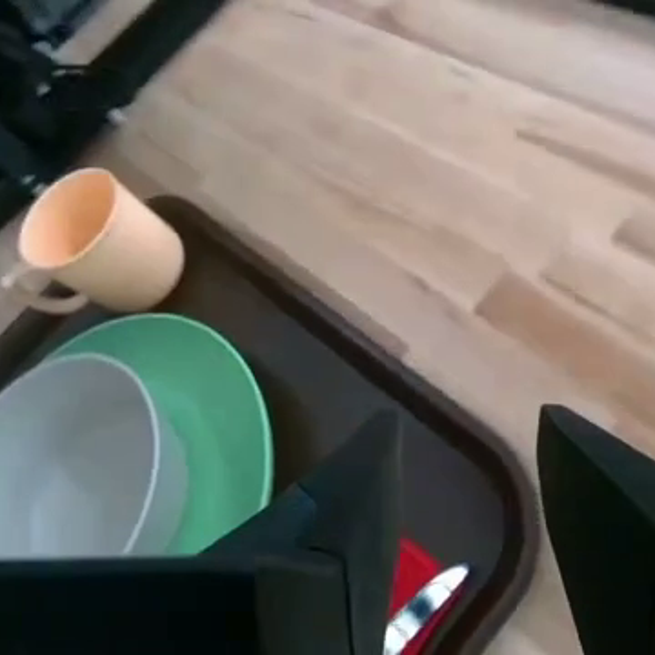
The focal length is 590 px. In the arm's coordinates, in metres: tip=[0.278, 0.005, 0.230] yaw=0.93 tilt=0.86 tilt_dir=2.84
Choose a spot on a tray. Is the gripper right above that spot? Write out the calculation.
Tray: at (470, 512)
Spot straight below the gripper: (599, 546)
Error right in the picture ≈ -0.069 m
Error up in the picture ≈ 0.020 m
Picture right, in the arm's axes = (cos(yaw), sin(yaw)) = (cos(0.93), sin(0.93)) = (0.598, 0.802)
Picture up, in the arm's axes = (-sin(yaw), cos(yaw)) = (-0.802, 0.598)
Move = error right · picture right + error up · picture up = -0.069 · (0.598, 0.802) + 0.020 · (-0.802, 0.598) = (-0.057, -0.043) m
Target = tip + move = (0.278, 0.005) + (-0.057, -0.043) = (0.221, -0.038) m
Distance to move = √((-0.057)² + (-0.043)²) = 0.071 m
Lined up (within 0.02 m)? 0.071 ≥ 0.02, so no
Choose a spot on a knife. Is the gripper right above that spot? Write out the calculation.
Knife: at (433, 594)
Spot straight below the gripper: (599, 546)
Error right in the picture ≈ -0.088 m
Error up in the picture ≈ -0.023 m
Picture right, in the arm's axes = (cos(yaw), sin(yaw)) = (cos(0.93), sin(0.93)) = (0.598, 0.802)
Picture up, in the arm's axes = (-sin(yaw), cos(yaw)) = (-0.802, 0.598)
Move = error right · picture right + error up · picture up = -0.088 · (0.598, 0.802) + (-0.023) · (-0.802, 0.598) = (-0.034, -0.084) m
Target = tip + move = (0.278, 0.005) + (-0.034, -0.084) = (0.244, -0.079) m
Distance to move = √((-0.034)² + (-0.084)²) = 0.091 m
Lined up (within 0.02 m)? 0.091 ≥ 0.02, so no
